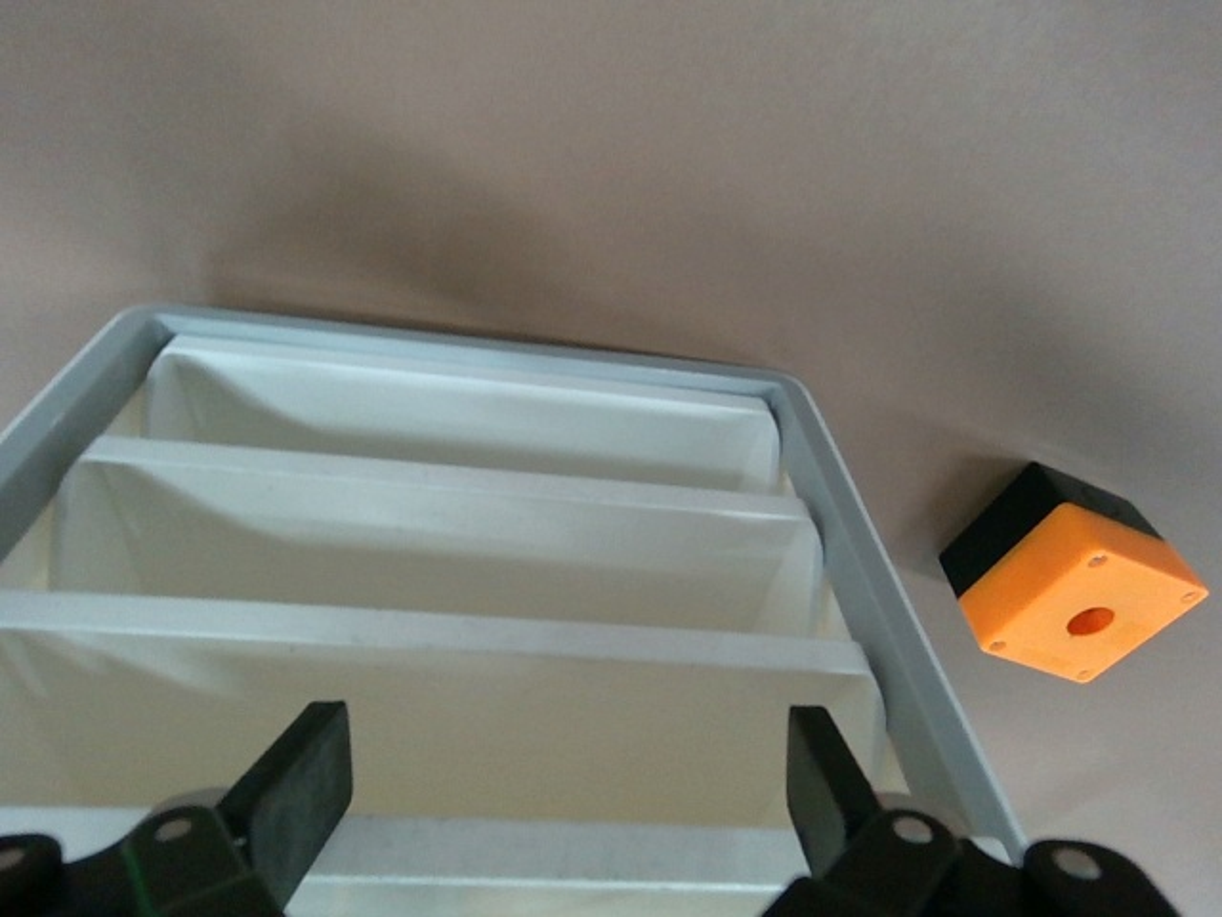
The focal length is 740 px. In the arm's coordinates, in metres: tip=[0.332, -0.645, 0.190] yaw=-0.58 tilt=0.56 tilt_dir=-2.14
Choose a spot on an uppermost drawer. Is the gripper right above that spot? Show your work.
Uppermost drawer: pixel (575, 851)
Where the gripper would land: (585, 332)
Offset right in the image ≈ 0.001 m
Offset up in the image ≈ -0.014 m
Image right, in the arm's axes = (cos(yaw), sin(yaw)) = (cos(-0.58), sin(-0.58)) = (0.836, -0.548)
Image up, in the arm's axes = (-sin(yaw), cos(yaw)) = (0.548, 0.836)
Move = offset right × image right + offset up × image up = 0.001 × (0.836, -0.548) + (-0.014) × (0.548, 0.836) = (-0.007, -0.012) m
New position = tip + move = (0.332, -0.645) + (-0.007, -0.012) = (0.325, -0.657) m
Distance to move = √((-0.007)² + (-0.012)²) = 0.014 m
Lined up (within 0.02 m)? 0.014 < 0.02, so yes
